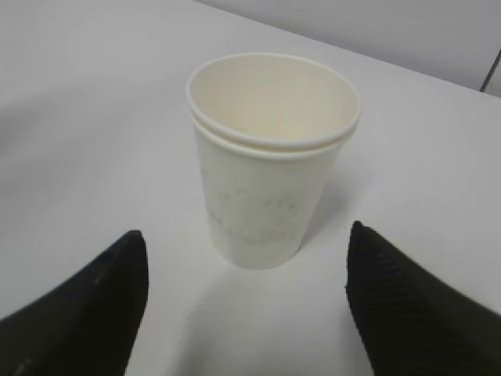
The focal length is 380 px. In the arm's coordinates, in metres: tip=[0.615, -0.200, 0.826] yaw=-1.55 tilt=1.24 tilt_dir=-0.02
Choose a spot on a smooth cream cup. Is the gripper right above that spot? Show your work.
Smooth cream cup: at (270, 156)
Where the gripper would land: (228, 344)
Error right in the image ≈ 0.007 m
Error up in the image ≈ 0.038 m
Image right, in the arm's axes = (cos(yaw), sin(yaw)) = (cos(-1.55), sin(-1.55)) = (0.021, -1.000)
Image up, in the arm's axes = (-sin(yaw), cos(yaw)) = (1.000, 0.021)
Move = error right · image right + error up · image up = 0.007 · (0.021, -1.000) + 0.038 · (1.000, 0.021) = (0.038, -0.006) m
Target = tip + move = (0.615, -0.200) + (0.038, -0.006) = (0.653, -0.206) m
Length of the move = √(0.038² + (-0.006)²) = 0.038 m
Lined up (within 0.02 m)? 0.038 ≥ 0.02, so no
